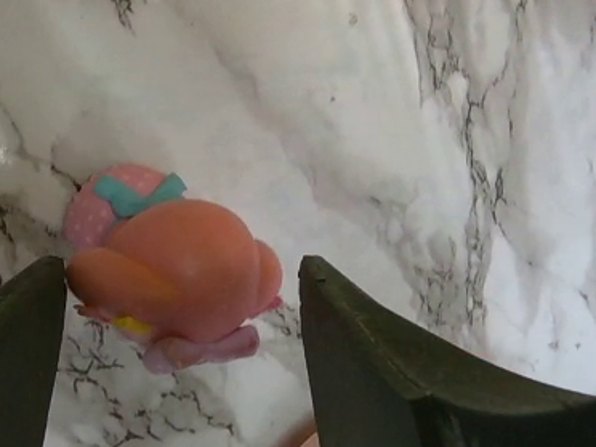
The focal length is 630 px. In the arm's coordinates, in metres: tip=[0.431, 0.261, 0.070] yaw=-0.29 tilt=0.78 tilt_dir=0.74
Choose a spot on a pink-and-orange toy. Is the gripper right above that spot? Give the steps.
Pink-and-orange toy: pixel (172, 258)
Going straight down, the gripper lands at: (180, 272)
Gap right in the image ≈ -0.002 m
Gap up in the image ≈ 0.003 m
Image right, in the arm's axes = (cos(yaw), sin(yaw)) = (cos(-0.29), sin(-0.29)) = (0.958, -0.286)
Image up, in the arm's axes = (-sin(yaw), cos(yaw)) = (0.286, 0.958)
Move = gap right × image right + gap up × image up = -0.002 × (0.958, -0.286) + 0.003 × (0.286, 0.958) = (-0.001, 0.003) m
Target = tip + move = (0.431, 0.261) + (-0.001, 0.003) = (0.430, 0.264) m
Length of the move = √((-0.001)² + 0.003²) = 0.003 m
Lined up (within 0.02 m)? 0.003 < 0.02, so yes
